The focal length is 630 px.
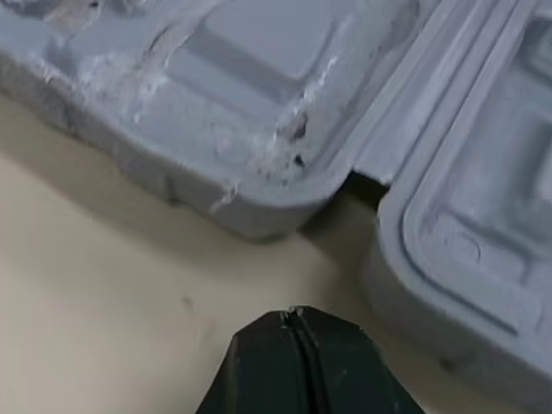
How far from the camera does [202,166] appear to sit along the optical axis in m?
0.12

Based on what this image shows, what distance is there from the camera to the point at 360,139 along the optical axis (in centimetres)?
12.5

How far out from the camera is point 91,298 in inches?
4.62

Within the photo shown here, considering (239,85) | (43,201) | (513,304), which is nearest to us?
(513,304)

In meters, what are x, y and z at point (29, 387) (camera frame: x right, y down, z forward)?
(-0.044, 0.032, 0.106)

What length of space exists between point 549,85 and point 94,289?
114mm

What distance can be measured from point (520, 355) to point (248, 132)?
0.07 m

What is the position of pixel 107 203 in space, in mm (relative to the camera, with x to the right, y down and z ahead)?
(-35, -1, 129)

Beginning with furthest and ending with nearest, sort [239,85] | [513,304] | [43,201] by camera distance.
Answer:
[239,85] → [43,201] → [513,304]

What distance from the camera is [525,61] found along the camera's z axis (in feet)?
0.51

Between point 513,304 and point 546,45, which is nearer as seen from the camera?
point 513,304

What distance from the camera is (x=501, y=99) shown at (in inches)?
5.80

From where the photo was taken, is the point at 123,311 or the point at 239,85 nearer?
the point at 123,311

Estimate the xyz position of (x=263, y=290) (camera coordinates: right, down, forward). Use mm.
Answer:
(-3, 16, 121)

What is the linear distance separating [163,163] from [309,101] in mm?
45

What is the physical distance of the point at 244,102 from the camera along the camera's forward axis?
147 millimetres

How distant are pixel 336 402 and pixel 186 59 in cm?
10.6

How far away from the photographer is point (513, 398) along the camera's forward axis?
111 mm

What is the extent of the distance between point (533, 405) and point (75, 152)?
102 millimetres

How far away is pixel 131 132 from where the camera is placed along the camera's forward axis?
11.8 centimetres

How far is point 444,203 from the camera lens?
12.5 cm

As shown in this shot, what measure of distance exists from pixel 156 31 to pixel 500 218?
8.9 centimetres

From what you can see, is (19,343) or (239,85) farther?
(239,85)
